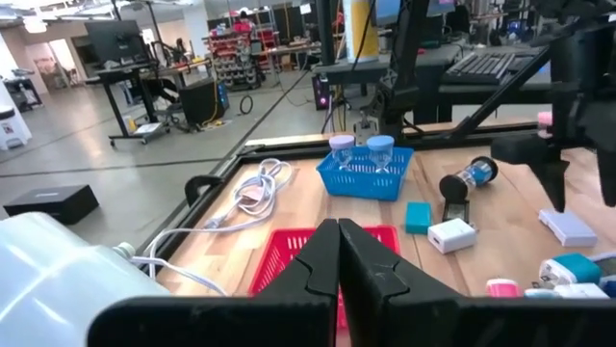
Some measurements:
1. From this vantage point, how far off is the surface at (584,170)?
0.532 m
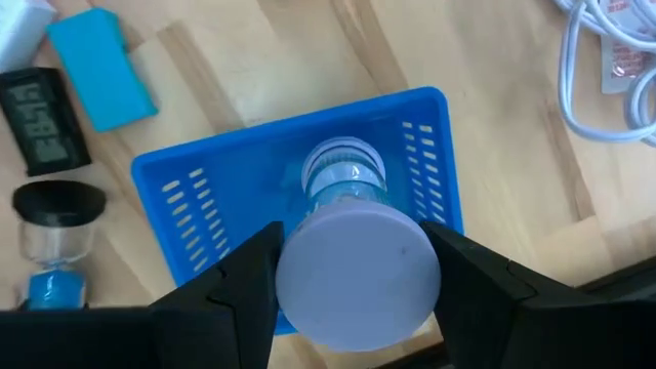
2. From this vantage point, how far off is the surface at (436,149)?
0.167 m
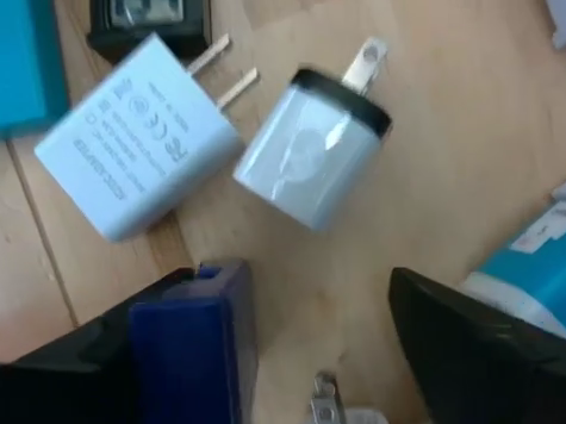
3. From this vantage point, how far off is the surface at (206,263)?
0.120 m
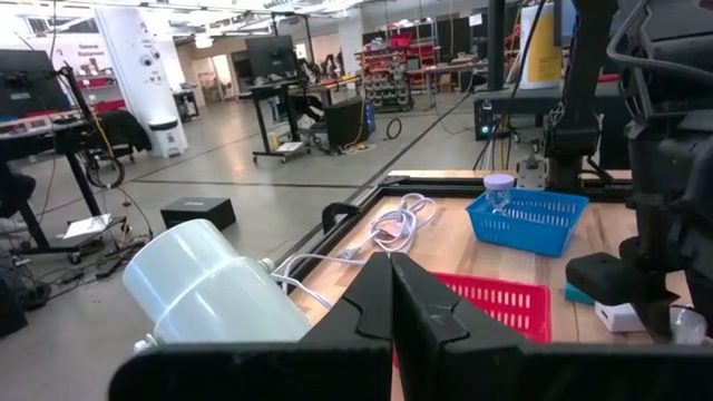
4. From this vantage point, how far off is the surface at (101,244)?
2.847 m
